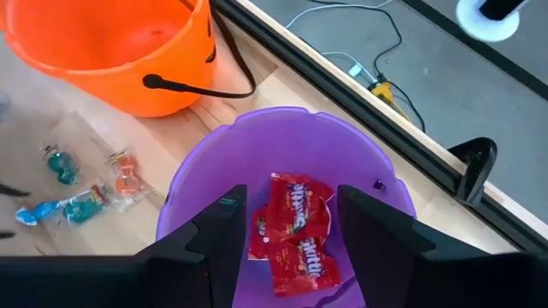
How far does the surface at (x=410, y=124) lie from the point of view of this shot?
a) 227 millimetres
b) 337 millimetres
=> b)
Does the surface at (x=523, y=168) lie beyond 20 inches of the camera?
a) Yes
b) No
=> a)
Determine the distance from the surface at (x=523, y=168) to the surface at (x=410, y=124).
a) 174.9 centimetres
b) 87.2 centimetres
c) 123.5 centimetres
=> c)
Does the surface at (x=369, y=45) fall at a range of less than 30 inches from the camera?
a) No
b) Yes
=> a)
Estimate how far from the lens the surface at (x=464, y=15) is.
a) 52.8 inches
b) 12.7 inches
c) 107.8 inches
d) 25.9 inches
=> a)
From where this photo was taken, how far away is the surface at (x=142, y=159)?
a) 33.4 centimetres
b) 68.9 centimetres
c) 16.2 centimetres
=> a)
